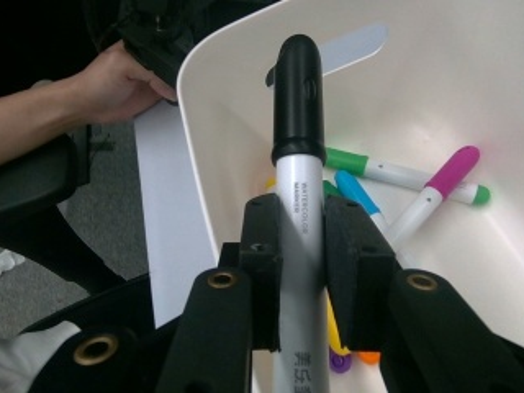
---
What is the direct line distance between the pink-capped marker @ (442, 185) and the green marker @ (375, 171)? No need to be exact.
50 millimeters

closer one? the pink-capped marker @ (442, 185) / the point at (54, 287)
The pink-capped marker @ (442, 185)

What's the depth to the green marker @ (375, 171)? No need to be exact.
276 millimeters

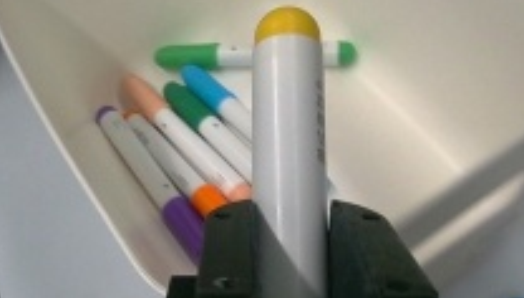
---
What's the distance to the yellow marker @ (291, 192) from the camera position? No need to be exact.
99 millimeters

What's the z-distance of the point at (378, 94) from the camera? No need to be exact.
349 millimeters

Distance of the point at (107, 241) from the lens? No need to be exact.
331 millimeters

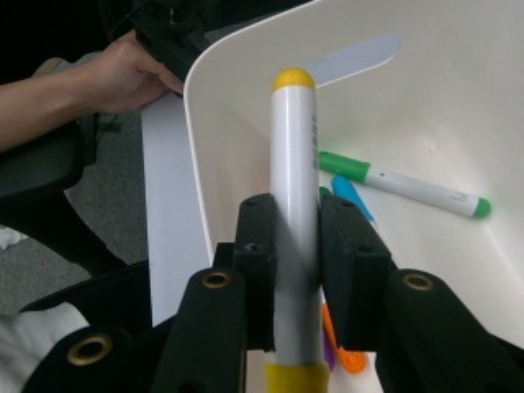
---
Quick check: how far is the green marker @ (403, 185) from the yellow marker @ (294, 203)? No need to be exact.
201 millimeters

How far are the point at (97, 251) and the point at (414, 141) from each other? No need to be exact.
469 millimeters

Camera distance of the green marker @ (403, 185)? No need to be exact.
271 millimeters

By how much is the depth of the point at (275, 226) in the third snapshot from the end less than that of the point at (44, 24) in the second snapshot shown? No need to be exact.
234 millimeters

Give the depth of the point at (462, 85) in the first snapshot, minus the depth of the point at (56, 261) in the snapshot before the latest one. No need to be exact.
-86 millimeters

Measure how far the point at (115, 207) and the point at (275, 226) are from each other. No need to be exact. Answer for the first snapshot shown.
1206 millimeters

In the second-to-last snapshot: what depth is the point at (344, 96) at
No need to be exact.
352 millimeters

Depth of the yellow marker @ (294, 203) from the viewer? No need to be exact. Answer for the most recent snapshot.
97 millimeters

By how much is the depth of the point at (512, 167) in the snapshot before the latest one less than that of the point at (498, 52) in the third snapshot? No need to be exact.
33 millimeters

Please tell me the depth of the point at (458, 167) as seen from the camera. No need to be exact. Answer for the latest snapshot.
275 millimeters

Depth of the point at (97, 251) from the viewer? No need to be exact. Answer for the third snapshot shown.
540 millimeters

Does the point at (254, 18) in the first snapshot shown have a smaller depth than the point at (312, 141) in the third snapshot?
No

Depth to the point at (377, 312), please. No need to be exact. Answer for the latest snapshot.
72 millimeters

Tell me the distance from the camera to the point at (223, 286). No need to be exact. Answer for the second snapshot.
73 millimeters

